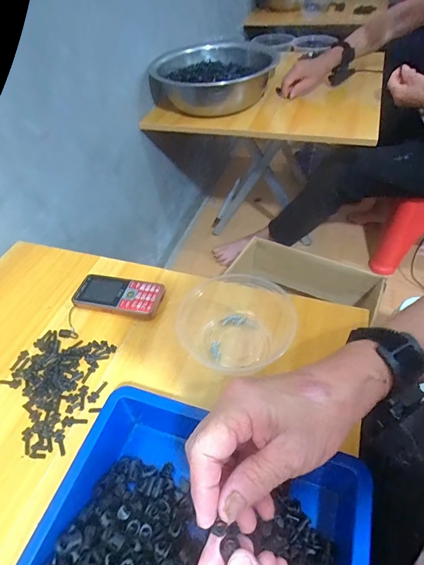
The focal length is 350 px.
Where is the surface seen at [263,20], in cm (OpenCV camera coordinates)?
(26.1, -132.1, 178.2)

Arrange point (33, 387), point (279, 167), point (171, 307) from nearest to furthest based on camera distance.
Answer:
point (33, 387), point (171, 307), point (279, 167)

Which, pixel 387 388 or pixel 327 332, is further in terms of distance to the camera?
pixel 327 332

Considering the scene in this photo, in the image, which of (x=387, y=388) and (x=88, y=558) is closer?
(x=387, y=388)

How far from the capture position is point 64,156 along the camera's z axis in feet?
2.42

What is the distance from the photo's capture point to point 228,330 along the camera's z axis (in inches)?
18.46

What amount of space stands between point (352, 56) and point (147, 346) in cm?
97.3

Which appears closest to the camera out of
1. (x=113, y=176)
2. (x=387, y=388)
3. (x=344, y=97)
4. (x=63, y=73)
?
(x=387, y=388)

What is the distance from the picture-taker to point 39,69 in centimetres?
64.7

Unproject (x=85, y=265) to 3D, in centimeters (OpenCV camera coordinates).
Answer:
(-20.4, -2.7, 57.3)

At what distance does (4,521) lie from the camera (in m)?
0.34

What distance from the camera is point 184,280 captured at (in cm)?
53.5

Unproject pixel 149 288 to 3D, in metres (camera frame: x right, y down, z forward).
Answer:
(-0.091, 0.009, 0.512)

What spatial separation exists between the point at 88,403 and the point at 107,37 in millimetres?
1058

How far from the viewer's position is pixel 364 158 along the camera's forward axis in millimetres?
947

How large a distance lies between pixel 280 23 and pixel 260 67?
1.10 meters

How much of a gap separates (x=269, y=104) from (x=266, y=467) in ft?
3.33

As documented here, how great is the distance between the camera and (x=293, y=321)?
418mm

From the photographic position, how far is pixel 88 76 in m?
0.78

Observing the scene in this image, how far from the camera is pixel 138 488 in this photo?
34.0 cm

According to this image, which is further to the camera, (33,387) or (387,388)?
(33,387)

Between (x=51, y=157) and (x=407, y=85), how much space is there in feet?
2.67

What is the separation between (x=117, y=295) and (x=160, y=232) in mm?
713
